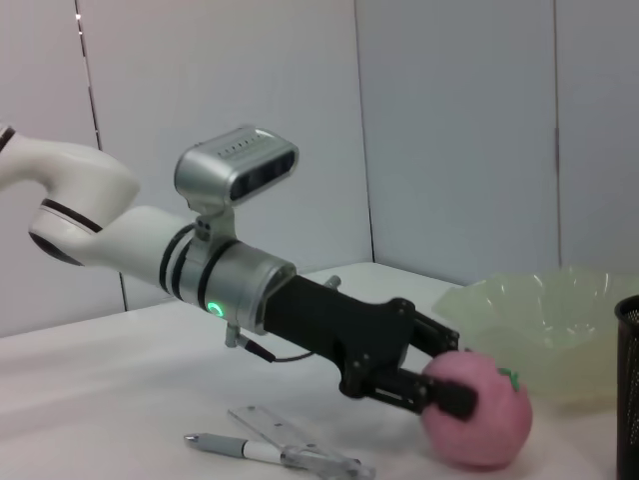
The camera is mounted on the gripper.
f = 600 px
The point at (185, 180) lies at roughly 39 cm from the camera.
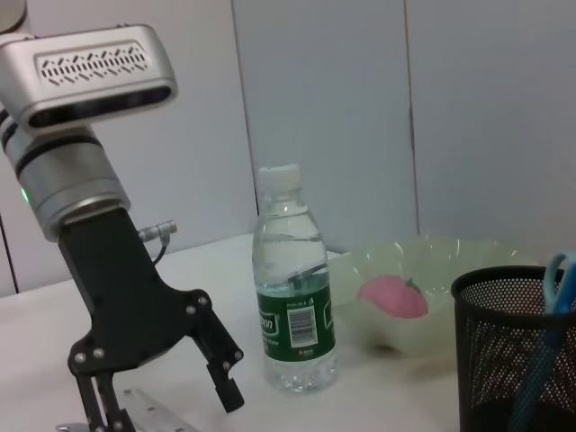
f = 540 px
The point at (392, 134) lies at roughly 66 cm from the camera.
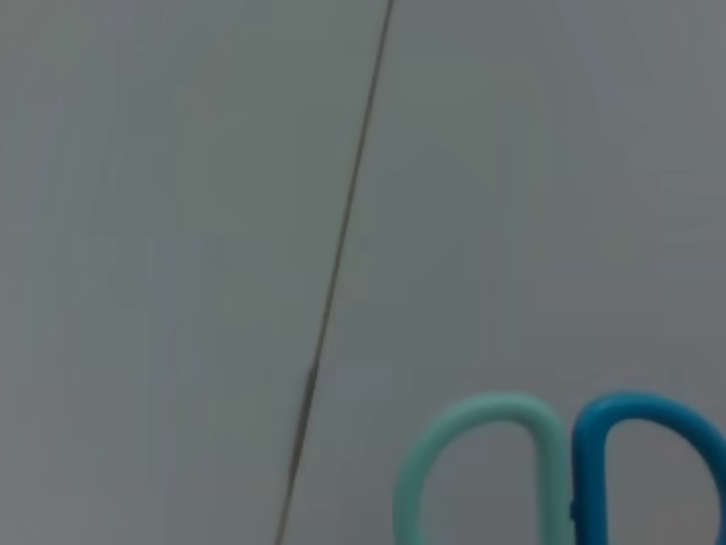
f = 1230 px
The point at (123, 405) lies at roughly 61 cm from the camera.
